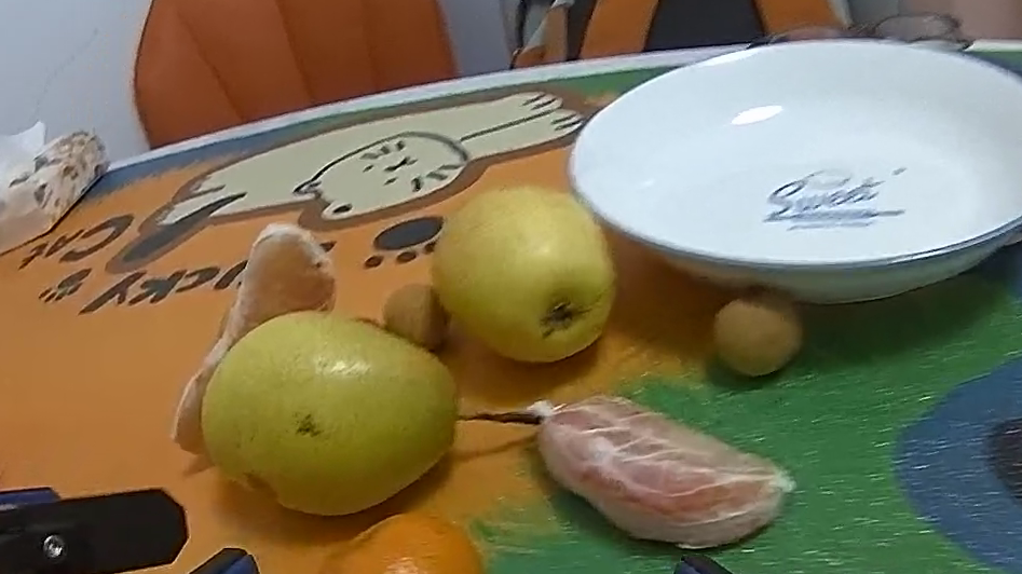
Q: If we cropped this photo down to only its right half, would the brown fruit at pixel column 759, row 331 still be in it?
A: Yes
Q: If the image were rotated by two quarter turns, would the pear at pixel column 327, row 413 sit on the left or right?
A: Right
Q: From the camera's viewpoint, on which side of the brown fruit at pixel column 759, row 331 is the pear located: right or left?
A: Left
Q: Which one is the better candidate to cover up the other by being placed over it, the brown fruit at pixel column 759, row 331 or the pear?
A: The pear
